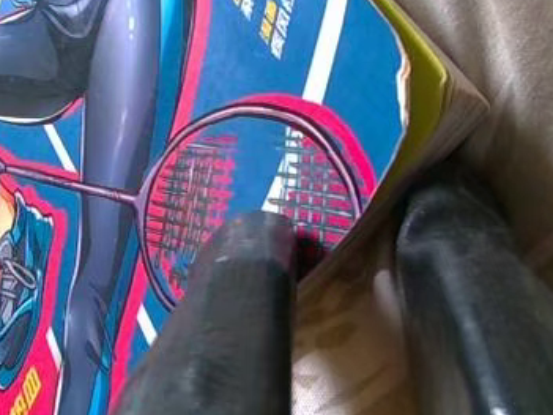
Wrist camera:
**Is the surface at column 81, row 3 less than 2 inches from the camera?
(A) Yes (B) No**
B

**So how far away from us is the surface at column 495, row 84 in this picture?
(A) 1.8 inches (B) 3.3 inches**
B

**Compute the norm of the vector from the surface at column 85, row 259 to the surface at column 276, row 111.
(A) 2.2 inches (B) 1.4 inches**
A

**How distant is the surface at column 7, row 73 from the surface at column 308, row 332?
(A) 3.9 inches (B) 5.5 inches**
A

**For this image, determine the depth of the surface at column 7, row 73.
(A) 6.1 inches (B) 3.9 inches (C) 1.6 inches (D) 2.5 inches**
A

